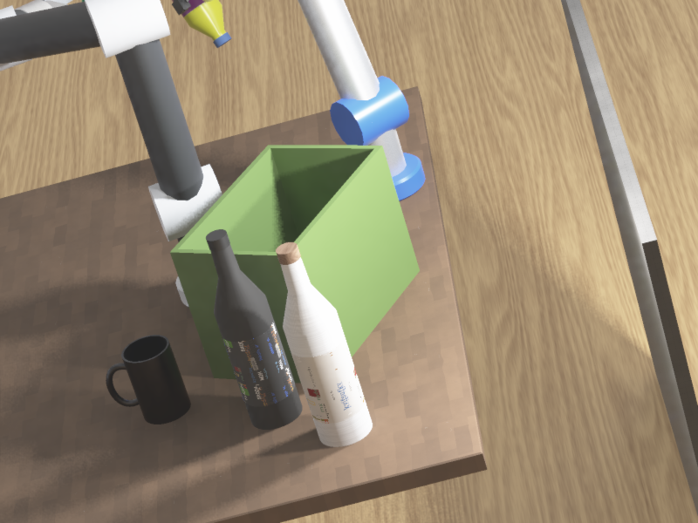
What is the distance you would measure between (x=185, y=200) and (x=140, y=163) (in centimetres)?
60.0

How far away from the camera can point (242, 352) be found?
3.731m

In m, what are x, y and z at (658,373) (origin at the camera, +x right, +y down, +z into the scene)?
(0.538, 0.195, 4.687)

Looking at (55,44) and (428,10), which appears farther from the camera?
(428,10)

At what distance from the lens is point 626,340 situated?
506.0 cm

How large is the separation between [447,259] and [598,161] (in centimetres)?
167.3

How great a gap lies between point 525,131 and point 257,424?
2224 millimetres

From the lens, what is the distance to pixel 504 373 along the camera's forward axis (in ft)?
16.649

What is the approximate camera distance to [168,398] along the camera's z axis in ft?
12.686

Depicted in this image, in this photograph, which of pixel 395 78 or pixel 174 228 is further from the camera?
pixel 395 78

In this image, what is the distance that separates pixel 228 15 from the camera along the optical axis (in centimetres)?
689.2

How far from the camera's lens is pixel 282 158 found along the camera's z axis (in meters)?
4.055

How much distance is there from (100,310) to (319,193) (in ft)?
1.394

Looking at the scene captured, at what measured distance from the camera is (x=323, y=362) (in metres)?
3.639

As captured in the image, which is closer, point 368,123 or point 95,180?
point 368,123

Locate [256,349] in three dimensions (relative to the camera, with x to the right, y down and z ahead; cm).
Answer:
(-12.9, 12.1, 372.8)

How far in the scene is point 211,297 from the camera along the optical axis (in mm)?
3865
